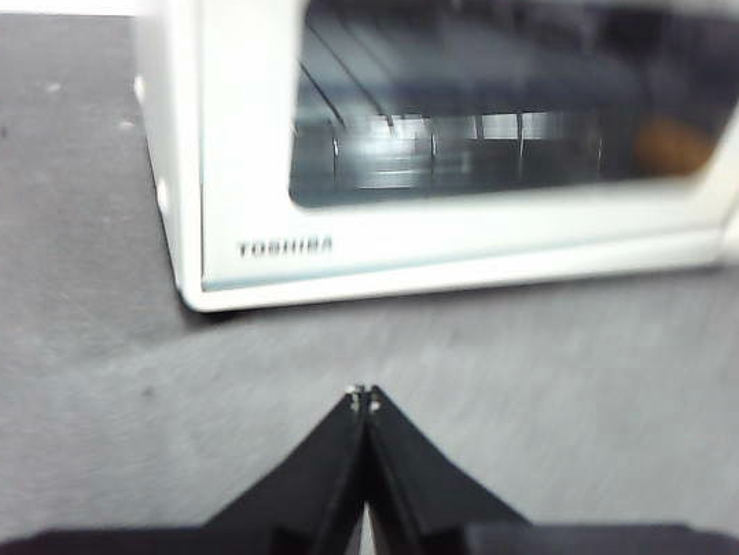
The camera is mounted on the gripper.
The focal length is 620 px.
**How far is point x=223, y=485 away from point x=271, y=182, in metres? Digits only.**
0.113

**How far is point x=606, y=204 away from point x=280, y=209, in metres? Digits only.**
0.168

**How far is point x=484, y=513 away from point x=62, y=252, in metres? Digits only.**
0.292

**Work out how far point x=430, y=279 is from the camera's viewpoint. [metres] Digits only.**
0.292

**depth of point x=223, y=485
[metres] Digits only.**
0.226

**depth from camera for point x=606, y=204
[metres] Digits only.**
0.314

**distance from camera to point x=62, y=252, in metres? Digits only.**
0.314

